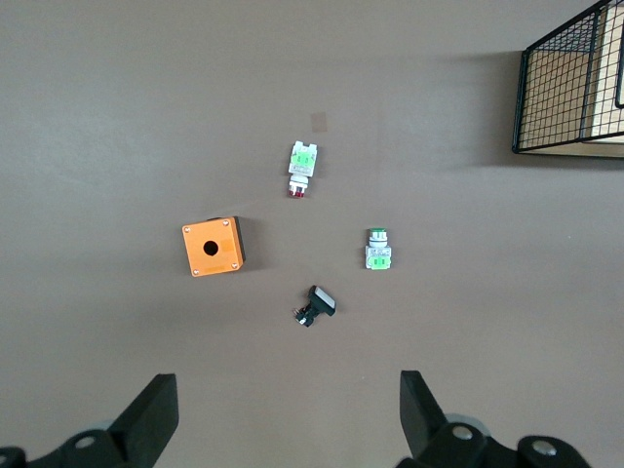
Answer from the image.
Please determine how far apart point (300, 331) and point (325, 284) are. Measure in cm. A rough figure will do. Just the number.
9
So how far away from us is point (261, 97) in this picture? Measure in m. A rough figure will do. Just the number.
0.58
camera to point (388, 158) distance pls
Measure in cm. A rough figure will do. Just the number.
60
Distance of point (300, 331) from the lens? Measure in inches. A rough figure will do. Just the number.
25
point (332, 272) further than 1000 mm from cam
no
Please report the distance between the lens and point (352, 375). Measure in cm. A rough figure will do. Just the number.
65
